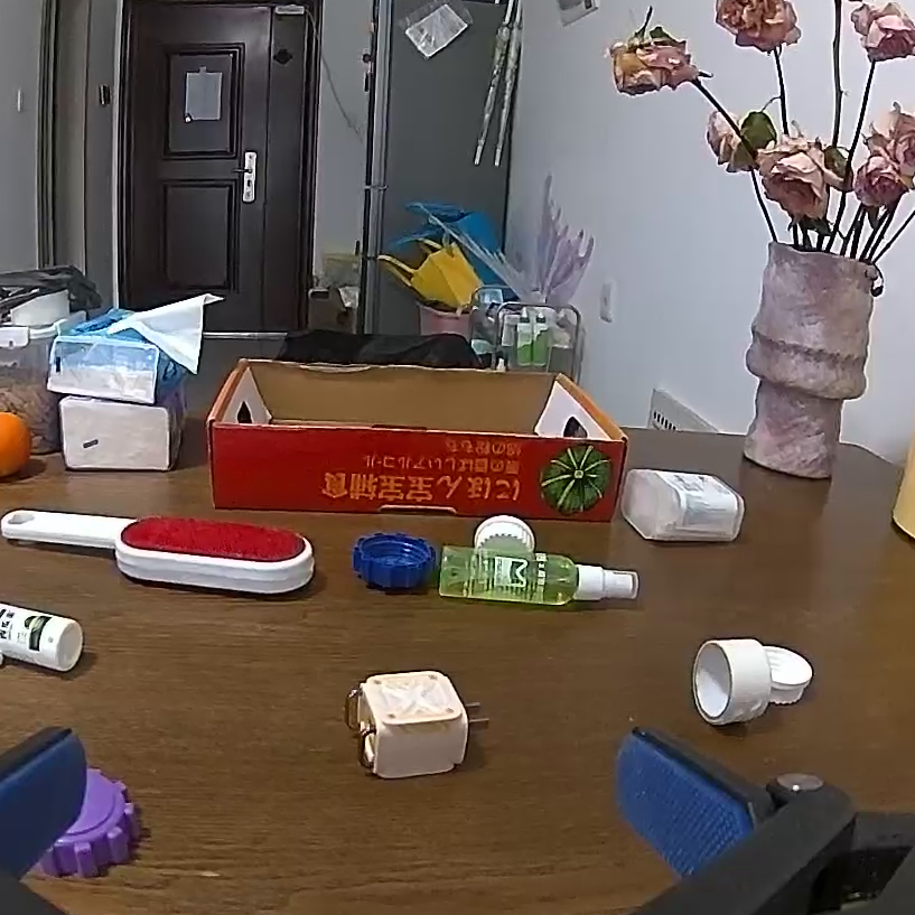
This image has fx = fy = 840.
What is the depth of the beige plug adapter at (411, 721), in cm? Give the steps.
True span ≈ 4.9 cm
Edges: (407, 673), (417, 777)
Span in pixels = √((417 − 407)² + (777 − 673)²) = 104 px
Distance from the camera = focal length × true span ÷ span in pixels = 840 × 4.9 ÷ 104 = 39.6 cm
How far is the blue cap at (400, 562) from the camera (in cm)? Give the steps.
True span ≈ 5.4 cm
Edges: (352, 562), (436, 562)
Span in pixels = 436 − 352 = 84 px
Distance from the camera = focal length × true span ÷ span in pixels = 840 × 5.4 ÷ 84 = 54.0 cm
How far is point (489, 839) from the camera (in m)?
0.338
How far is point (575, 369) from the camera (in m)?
2.330
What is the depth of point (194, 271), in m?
4.774
